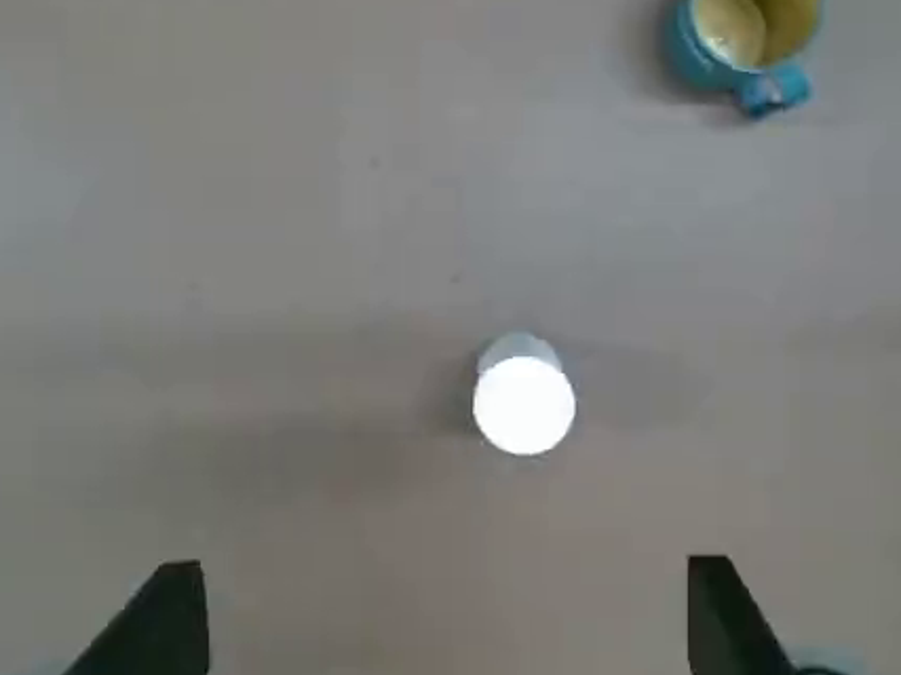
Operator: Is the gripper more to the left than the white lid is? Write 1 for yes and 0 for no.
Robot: 1
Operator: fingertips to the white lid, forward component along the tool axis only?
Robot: 31.9 cm
